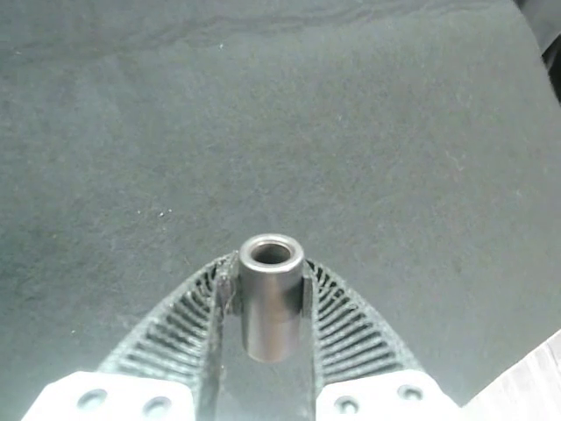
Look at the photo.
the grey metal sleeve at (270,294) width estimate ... 2 cm
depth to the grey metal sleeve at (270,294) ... 12 cm
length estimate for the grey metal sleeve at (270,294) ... 4 cm
